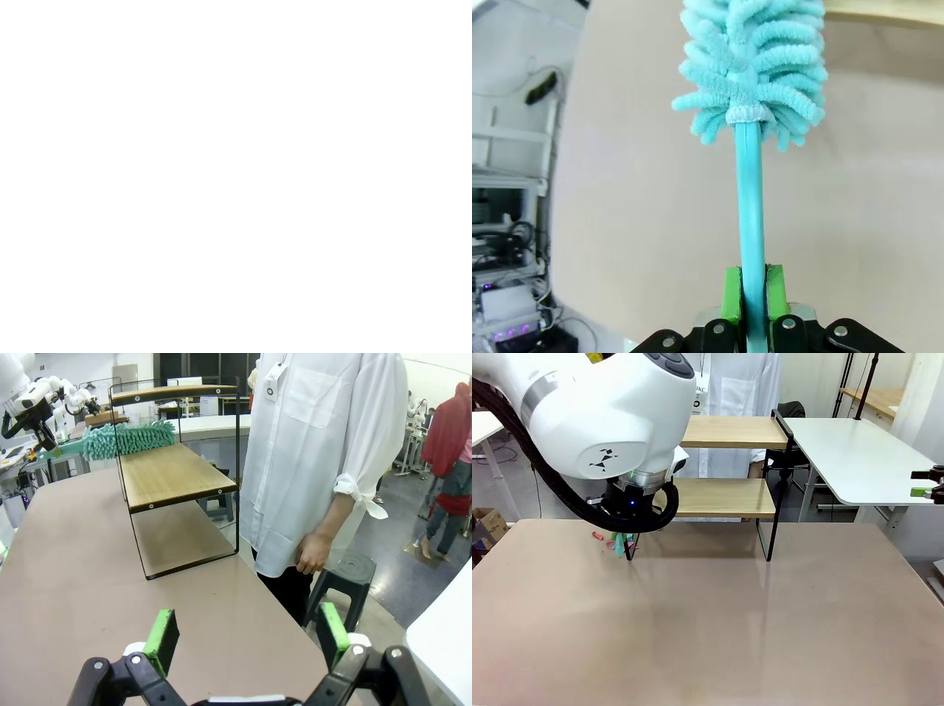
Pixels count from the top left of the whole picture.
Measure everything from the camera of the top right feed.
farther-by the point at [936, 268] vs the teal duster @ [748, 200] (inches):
5.6
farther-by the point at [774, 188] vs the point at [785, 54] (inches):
9.1
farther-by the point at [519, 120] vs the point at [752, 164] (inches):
78.5
